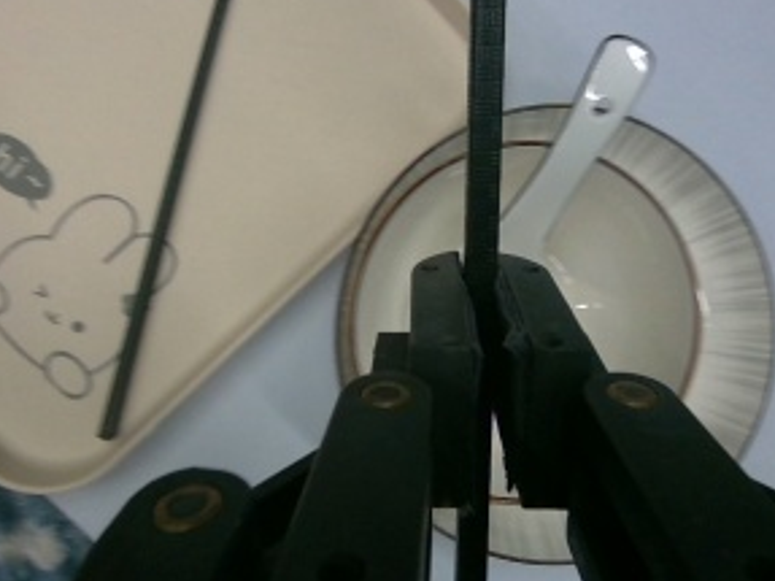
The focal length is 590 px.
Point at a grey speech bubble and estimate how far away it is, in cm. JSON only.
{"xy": [14, 168], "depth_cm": 23.4}
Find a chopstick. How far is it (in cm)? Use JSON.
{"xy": [130, 349], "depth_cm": 23.7}
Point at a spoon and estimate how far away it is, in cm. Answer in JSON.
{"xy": [622, 58], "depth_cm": 17.1}
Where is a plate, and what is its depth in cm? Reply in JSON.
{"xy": [654, 258], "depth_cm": 20.2}
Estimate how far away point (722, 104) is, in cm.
27.3
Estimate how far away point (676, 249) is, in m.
0.192
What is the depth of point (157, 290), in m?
0.239
